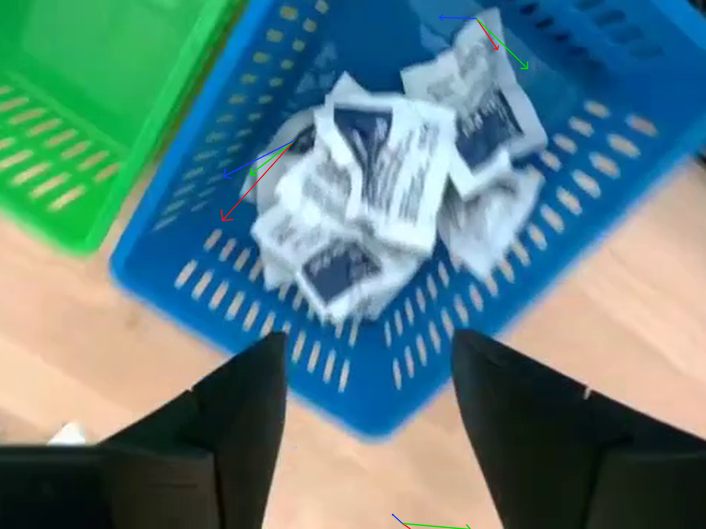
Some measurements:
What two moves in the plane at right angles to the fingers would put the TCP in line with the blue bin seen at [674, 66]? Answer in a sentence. To aim the arm at the blue bin seen at [674, 66], jog it 3.2 inches right and 2.4 inches up.
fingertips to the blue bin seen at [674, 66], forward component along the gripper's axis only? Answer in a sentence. The blue bin seen at [674, 66] lies ahead of the gripper tips, along the gripper axis, by 1.5 inches.
